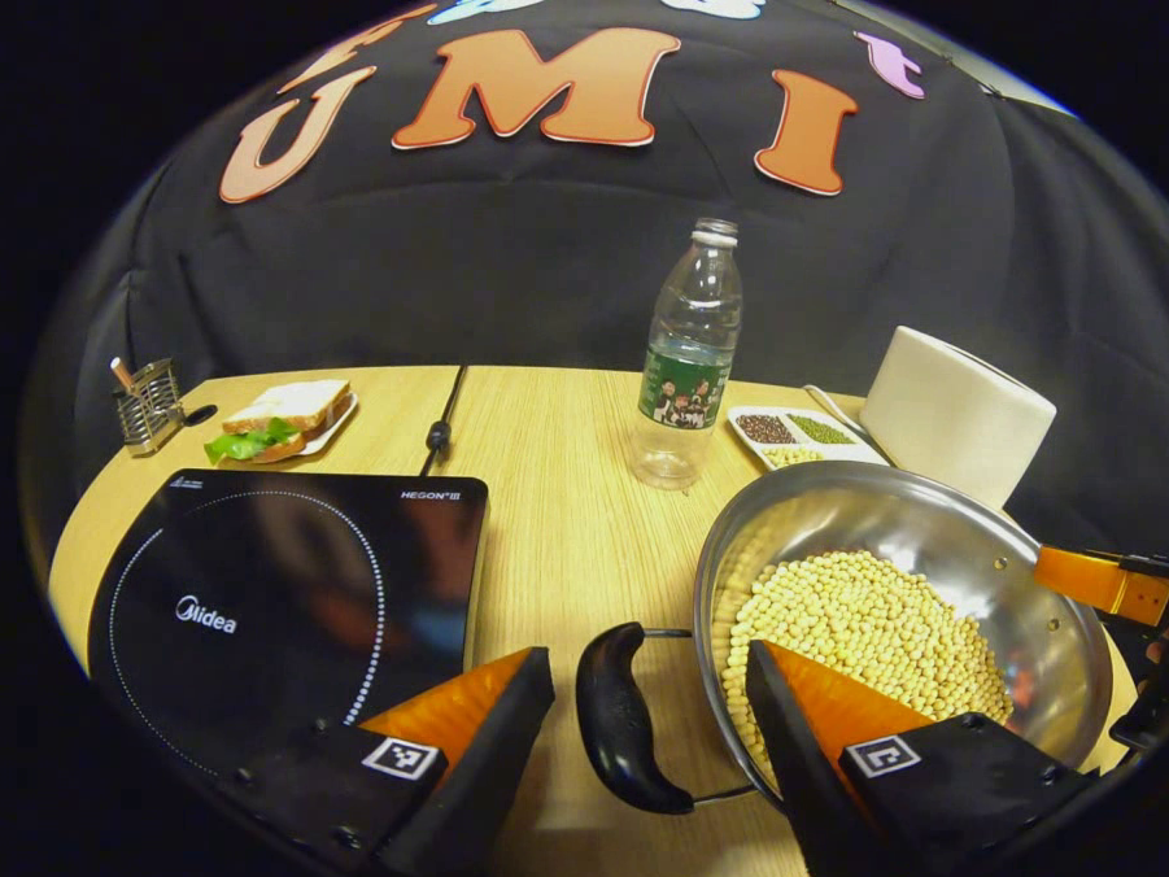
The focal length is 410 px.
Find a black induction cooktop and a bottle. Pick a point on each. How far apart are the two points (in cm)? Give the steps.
Black induction cooktop: pixel (291, 581), depth ≈ 13.5 cm
Bottle: pixel (694, 319), depth ≈ 26.4 cm
Difference across the image ≈ 26.5 cm
Depth difference = 26.4 − 13.5 = 12.9 cm
Total distance = √(difference across the image² + depth difference²) = √(26.5² + 12.9²) = 29.5 cm
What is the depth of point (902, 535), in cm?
26.5
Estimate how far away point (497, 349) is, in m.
0.551
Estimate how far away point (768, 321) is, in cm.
57.1
